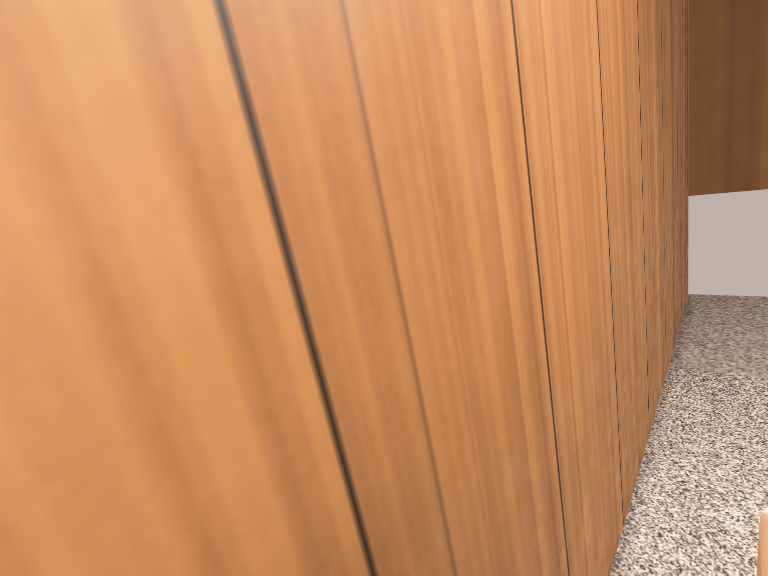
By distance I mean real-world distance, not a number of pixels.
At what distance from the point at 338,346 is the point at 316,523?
0.387 ft

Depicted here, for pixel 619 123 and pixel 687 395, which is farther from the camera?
pixel 687 395

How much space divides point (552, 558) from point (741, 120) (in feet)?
16.791

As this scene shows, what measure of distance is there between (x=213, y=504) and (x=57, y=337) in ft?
0.387

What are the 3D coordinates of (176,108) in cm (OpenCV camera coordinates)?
(-10.1, -8.7, 21.0)

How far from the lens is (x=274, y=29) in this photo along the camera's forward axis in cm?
25.2

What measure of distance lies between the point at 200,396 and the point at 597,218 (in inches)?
31.55

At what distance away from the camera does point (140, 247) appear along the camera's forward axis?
19.9 centimetres

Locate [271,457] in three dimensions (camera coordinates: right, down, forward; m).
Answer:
(-0.067, 0.101, 0.259)

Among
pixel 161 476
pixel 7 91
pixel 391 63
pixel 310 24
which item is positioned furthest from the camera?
pixel 391 63

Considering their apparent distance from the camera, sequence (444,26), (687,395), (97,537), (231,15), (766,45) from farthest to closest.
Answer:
(766,45), (687,395), (444,26), (231,15), (97,537)

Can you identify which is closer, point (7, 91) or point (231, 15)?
point (7, 91)

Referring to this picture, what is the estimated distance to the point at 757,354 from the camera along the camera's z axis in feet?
5.575

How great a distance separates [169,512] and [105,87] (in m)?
0.199

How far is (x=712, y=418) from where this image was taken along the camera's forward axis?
1.417 m

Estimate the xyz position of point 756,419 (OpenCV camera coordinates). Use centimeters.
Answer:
(118.2, 41.7, 137.4)

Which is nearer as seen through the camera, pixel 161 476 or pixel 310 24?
pixel 161 476

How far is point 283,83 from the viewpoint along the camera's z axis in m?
0.258

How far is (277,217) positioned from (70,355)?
0.124 m

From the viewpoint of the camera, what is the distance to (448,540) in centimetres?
42.4

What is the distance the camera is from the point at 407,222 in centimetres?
35.7

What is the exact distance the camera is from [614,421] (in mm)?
989

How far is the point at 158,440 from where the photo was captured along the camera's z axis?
0.683 ft
